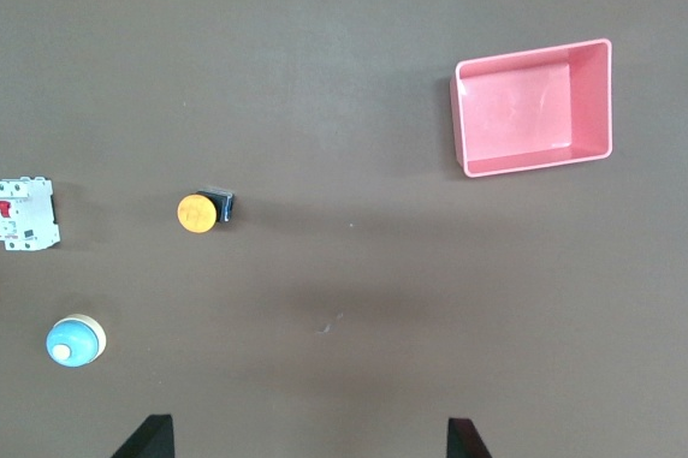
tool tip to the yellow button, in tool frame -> 13.4 cm to the left, 7.1 cm up, 31.0 cm forward
